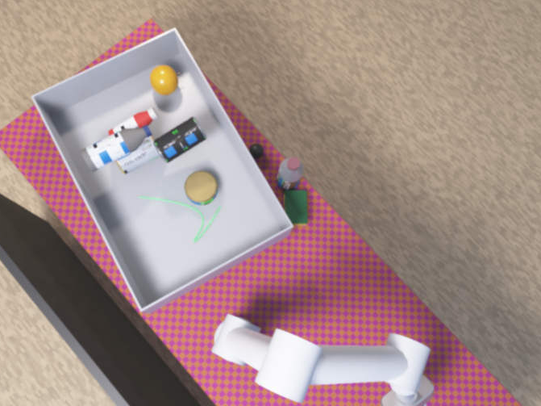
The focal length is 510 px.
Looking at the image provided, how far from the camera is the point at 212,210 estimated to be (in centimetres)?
132.8

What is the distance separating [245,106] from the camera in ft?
7.223

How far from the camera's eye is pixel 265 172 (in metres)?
1.366

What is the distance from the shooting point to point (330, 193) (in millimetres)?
2129

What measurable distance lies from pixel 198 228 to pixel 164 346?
2.673 ft

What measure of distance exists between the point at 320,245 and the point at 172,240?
0.381 meters

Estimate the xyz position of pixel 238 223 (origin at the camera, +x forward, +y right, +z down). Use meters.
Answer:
(1.324, -0.083, 0.052)

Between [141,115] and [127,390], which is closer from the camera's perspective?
[127,390]

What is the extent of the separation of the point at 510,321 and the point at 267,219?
126.4cm

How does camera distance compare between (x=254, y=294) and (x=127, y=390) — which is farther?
(x=254, y=294)

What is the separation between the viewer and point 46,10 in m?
2.254

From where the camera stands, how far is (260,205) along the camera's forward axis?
1340mm

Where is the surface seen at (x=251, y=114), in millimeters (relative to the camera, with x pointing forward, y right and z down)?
(2194, -79, -379)

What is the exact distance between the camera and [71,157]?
1.338 metres

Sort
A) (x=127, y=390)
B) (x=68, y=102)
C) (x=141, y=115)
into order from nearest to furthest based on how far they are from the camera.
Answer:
(x=127, y=390), (x=141, y=115), (x=68, y=102)

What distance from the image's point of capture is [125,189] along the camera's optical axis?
1.326 metres

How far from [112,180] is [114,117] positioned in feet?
0.582
